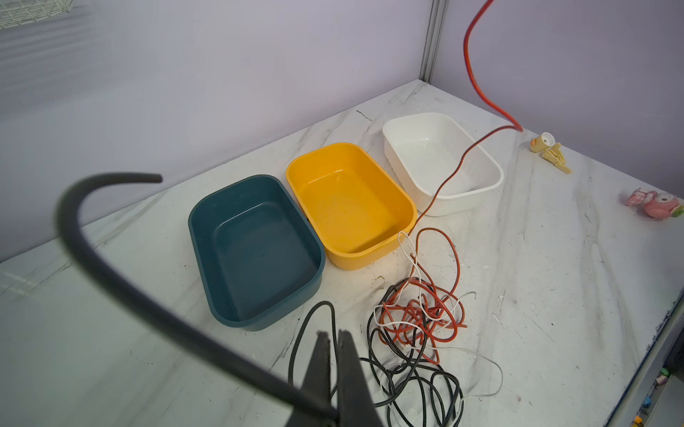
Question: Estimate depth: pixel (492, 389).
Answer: 0.289 m

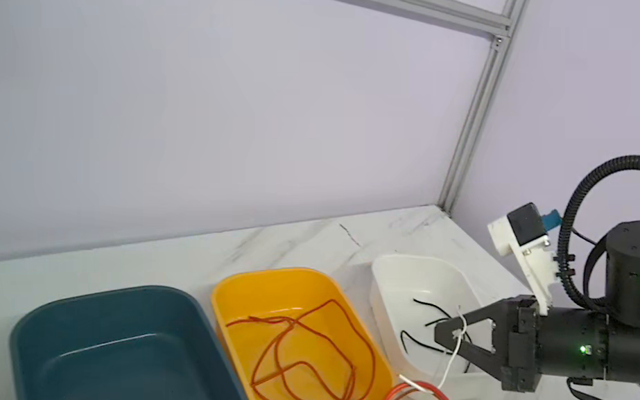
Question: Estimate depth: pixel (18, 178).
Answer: 0.691 m

